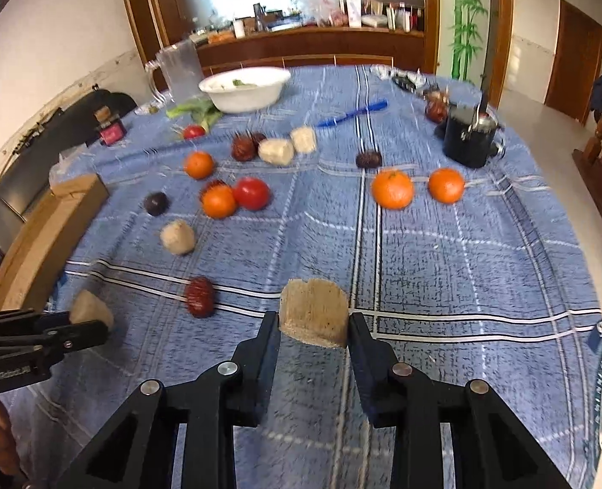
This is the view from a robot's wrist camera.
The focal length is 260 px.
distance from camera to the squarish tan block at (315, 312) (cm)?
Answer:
10.3
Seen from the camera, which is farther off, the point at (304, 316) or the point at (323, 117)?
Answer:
point at (323, 117)
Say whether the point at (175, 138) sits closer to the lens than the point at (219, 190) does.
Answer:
no
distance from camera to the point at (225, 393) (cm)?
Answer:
6.6
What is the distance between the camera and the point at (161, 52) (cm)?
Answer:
35.8
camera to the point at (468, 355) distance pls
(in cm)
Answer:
12.6
